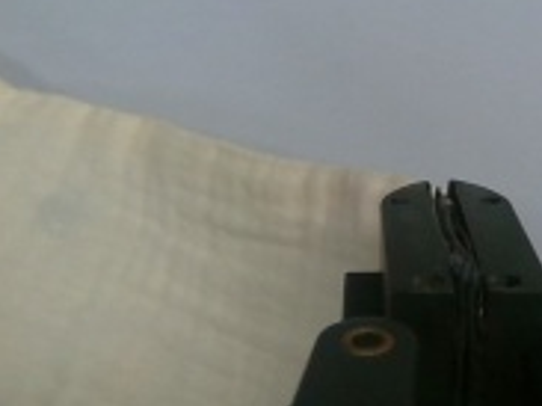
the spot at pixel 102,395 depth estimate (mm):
174
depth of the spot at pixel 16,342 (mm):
181
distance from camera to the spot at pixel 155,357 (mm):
177
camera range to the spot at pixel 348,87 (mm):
209
